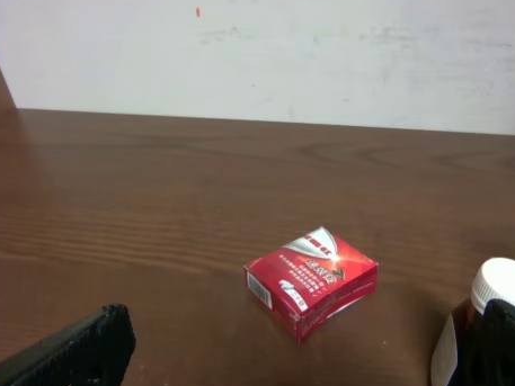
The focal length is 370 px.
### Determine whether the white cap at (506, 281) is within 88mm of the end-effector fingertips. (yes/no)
no

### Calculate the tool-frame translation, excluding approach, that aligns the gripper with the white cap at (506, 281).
right: 106mm and down: 50mm

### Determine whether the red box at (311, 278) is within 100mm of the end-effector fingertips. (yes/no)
no

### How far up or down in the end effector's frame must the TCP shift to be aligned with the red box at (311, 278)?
down: 111mm

